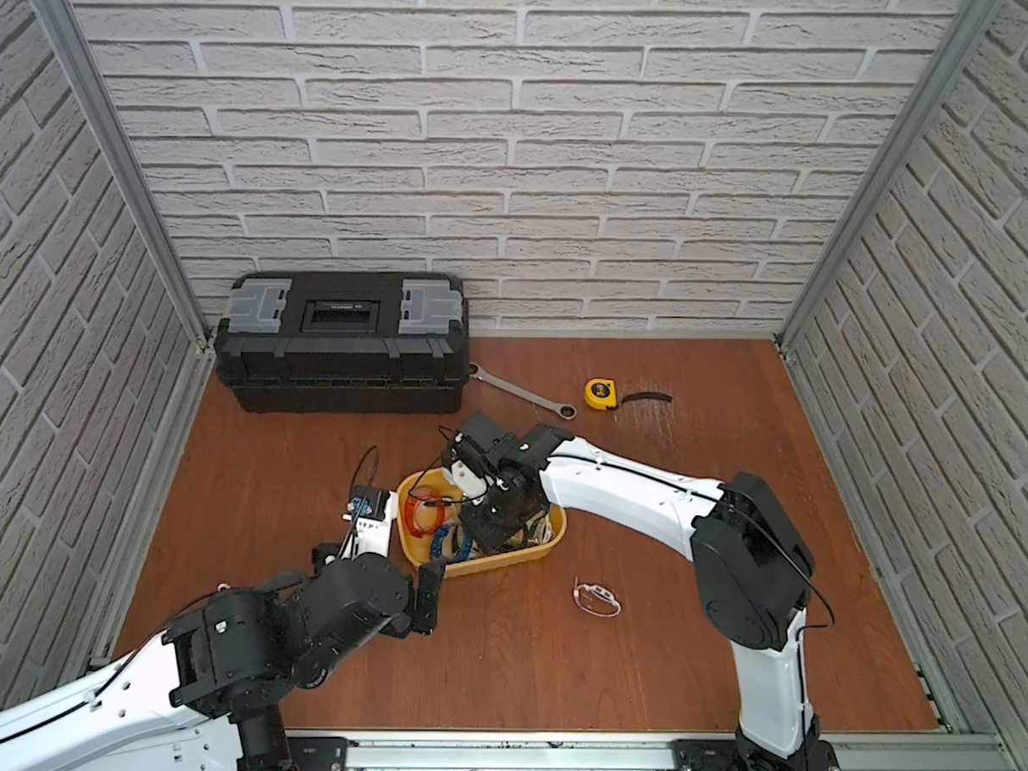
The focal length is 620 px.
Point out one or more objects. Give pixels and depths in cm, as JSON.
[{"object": "silver combination wrench", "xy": [567, 411], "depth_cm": 111.0}, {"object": "yellow tape measure", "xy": [600, 393], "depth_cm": 110.9}, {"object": "black grey toolbox", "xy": [354, 342], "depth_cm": 97.6}]
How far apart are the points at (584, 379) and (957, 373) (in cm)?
54.8
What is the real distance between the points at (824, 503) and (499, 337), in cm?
64.1
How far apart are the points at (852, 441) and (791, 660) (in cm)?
64.9
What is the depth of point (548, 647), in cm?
85.8
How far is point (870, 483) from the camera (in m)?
1.023
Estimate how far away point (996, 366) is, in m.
0.779
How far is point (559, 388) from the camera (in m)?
1.154
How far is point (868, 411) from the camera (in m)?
1.030
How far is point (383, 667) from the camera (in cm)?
84.0
